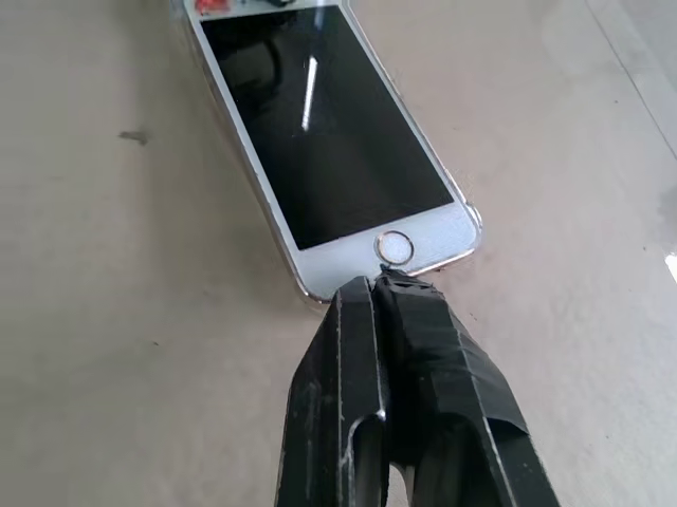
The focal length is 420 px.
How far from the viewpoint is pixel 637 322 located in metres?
0.148

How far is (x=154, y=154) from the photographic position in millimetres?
128

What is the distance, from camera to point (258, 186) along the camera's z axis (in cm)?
11.9

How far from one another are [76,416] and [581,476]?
0.466ft

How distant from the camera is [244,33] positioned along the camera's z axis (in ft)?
0.468

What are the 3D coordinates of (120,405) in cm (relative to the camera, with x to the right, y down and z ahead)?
(-5.3, 3.8, 10.3)

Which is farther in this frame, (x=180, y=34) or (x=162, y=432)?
(x=180, y=34)

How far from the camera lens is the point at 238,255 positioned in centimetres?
12.3

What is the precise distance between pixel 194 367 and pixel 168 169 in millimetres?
60

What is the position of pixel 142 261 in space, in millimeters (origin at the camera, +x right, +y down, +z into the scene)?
(-53, 2, 116)

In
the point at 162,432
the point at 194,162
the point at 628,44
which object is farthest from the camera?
the point at 628,44

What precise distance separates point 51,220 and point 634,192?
21.0 centimetres

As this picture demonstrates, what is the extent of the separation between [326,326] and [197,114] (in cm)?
9.6

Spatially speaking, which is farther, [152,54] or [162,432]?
[152,54]

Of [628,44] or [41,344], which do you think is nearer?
[41,344]

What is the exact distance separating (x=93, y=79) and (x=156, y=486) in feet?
0.399

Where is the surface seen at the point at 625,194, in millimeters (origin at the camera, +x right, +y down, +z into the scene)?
(119, -24, 168)

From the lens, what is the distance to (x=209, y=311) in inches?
4.54

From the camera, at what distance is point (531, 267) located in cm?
14.6

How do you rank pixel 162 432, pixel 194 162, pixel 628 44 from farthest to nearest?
1. pixel 628 44
2. pixel 194 162
3. pixel 162 432

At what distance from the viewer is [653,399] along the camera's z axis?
5.42 inches

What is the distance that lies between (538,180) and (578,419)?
8.7 centimetres

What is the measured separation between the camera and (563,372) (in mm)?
135
